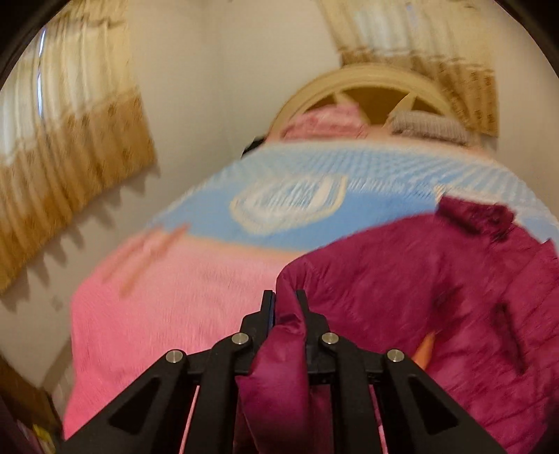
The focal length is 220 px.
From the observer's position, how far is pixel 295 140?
4.129 ft

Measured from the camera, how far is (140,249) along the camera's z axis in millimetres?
508

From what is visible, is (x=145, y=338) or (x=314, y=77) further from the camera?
(x=314, y=77)

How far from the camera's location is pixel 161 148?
1.351m

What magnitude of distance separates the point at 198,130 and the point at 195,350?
6.249 feet

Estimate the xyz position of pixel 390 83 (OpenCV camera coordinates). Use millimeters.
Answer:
(840, -1203, 1163)

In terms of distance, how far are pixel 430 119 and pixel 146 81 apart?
6.705 ft

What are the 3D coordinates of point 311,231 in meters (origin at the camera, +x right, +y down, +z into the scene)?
(0.064, -0.019, 0.450)

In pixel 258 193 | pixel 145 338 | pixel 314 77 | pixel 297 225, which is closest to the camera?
pixel 145 338

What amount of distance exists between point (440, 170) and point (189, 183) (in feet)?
5.870

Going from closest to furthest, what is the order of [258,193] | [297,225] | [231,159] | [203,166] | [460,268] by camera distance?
[460,268] → [297,225] → [258,193] → [203,166] → [231,159]

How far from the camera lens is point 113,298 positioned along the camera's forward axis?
362 mm

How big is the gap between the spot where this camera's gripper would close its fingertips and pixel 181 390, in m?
0.086

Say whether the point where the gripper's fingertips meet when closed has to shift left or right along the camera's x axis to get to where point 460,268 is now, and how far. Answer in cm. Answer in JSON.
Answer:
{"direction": "right", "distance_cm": 23.9}

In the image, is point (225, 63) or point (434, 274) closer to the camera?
point (434, 274)

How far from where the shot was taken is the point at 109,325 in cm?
30.0

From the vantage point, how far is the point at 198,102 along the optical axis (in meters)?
1.550

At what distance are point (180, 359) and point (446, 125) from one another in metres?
1.664

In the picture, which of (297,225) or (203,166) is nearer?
(297,225)

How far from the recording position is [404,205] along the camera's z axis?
0.472 m

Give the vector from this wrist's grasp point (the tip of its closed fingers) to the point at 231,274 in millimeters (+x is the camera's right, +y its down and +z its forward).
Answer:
(-91, 28, 250)

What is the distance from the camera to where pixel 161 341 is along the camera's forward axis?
10.80 inches

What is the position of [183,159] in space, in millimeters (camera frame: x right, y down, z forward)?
(-826, -681, 1582)

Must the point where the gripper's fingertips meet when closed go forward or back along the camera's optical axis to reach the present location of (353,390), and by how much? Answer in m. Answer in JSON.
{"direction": "back", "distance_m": 0.081}

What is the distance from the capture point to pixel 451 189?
508mm

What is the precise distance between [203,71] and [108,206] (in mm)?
1492

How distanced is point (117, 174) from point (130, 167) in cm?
10.6
